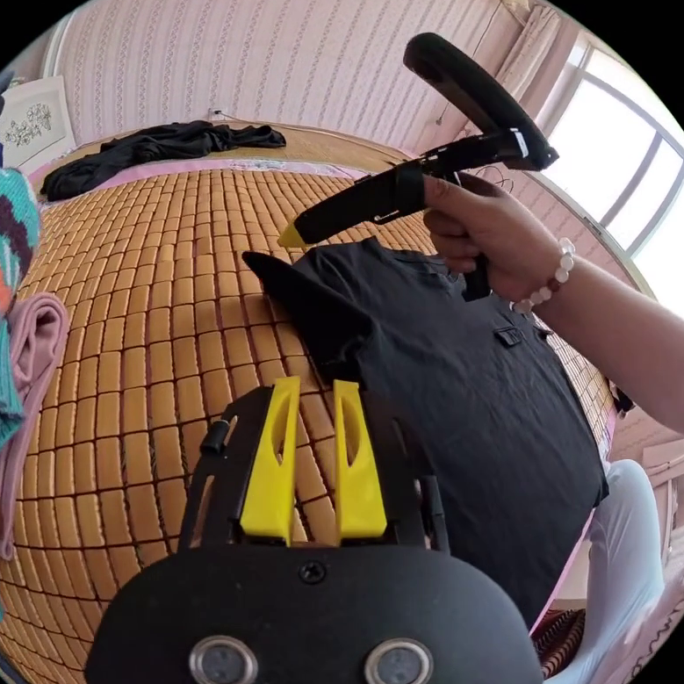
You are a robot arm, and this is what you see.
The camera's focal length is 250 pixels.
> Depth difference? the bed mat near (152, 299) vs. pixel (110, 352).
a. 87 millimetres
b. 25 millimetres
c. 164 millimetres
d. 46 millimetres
d
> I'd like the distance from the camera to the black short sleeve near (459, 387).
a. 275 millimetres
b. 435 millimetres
a
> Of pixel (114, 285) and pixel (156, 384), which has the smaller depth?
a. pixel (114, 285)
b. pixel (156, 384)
b
